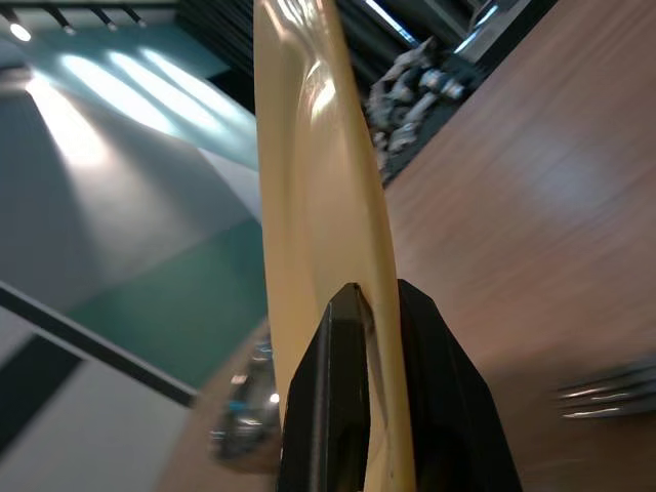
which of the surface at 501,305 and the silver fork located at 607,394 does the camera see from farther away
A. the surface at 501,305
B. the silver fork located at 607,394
A. the surface at 501,305
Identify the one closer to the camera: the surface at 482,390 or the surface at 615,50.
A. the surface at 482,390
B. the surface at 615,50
A. the surface at 482,390
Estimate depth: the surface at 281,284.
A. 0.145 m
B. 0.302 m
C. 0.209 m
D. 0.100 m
C. 0.209 m
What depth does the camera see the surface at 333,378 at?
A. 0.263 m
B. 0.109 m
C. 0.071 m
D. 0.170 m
C. 0.071 m
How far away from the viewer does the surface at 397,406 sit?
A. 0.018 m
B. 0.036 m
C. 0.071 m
C. 0.071 m
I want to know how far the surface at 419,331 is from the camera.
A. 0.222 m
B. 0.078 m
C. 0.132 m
B. 0.078 m
